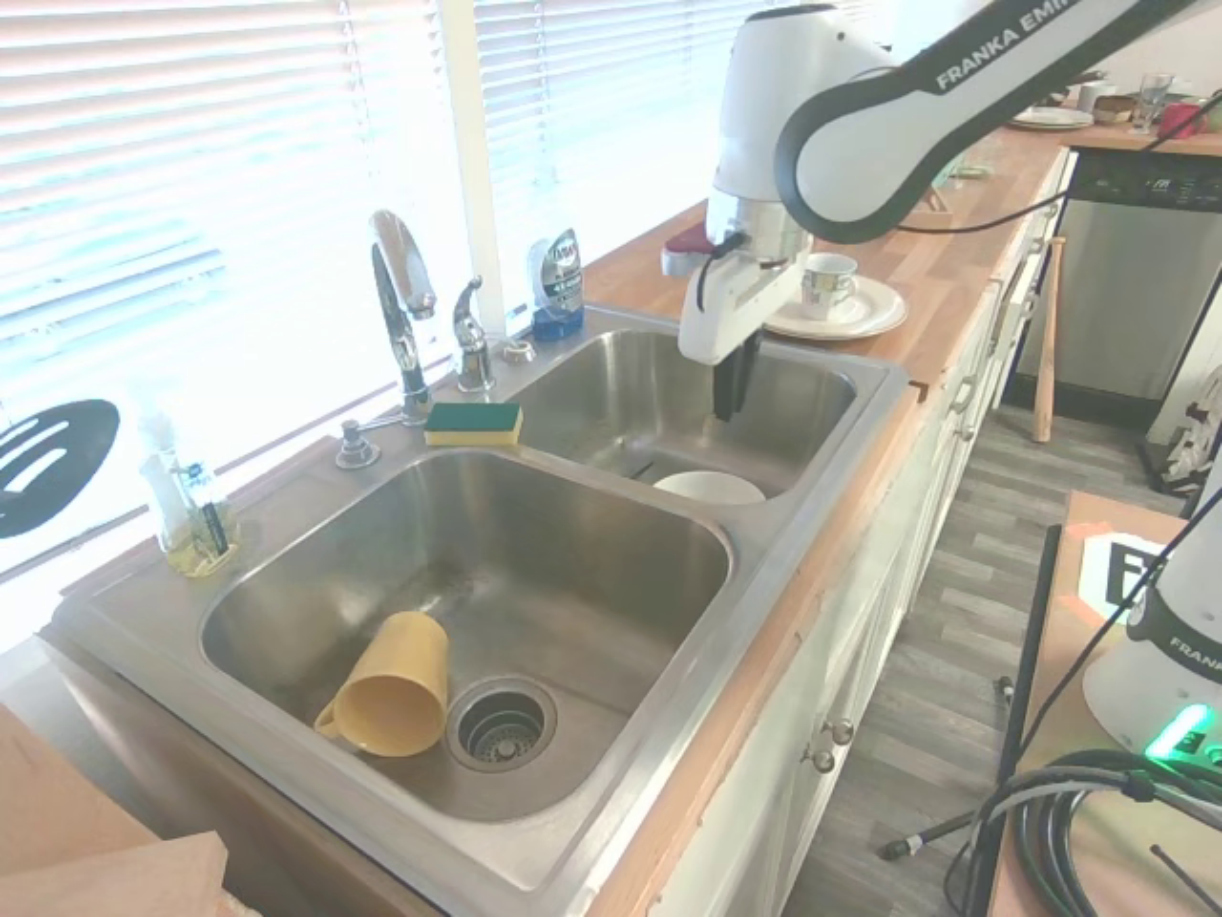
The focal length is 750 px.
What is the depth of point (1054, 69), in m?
0.427
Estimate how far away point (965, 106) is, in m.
0.449
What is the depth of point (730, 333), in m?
0.637
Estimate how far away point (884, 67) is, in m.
0.544
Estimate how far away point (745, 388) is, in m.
0.755
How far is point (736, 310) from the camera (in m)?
0.635
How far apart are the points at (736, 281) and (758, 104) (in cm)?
13.1
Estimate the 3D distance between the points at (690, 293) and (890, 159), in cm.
18.9
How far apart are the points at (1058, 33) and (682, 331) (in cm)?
31.1
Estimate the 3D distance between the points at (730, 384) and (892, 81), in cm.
30.7
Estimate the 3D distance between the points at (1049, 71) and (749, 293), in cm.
26.9
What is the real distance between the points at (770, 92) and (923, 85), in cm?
13.7
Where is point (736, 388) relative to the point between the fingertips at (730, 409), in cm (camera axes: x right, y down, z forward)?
-0.1, -1.7, -4.2
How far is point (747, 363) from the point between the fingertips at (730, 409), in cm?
5.0
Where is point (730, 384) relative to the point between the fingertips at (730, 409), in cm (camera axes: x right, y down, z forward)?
-0.7, -2.0, -4.7
